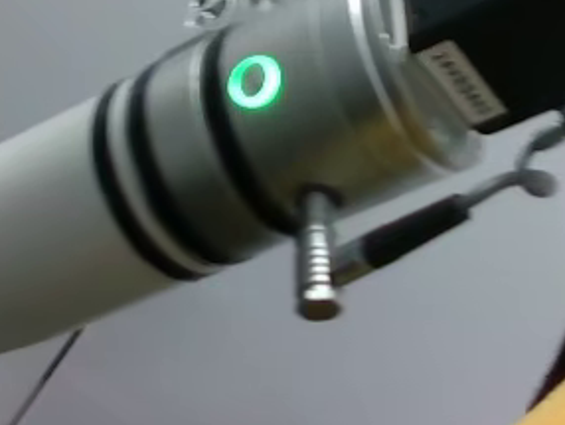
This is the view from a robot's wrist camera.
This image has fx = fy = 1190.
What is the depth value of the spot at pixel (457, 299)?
64.3 centimetres.
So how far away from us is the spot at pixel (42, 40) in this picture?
57.6 centimetres.
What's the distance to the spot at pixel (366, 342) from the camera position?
63.8 centimetres.
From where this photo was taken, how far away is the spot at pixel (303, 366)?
63.3 centimetres.
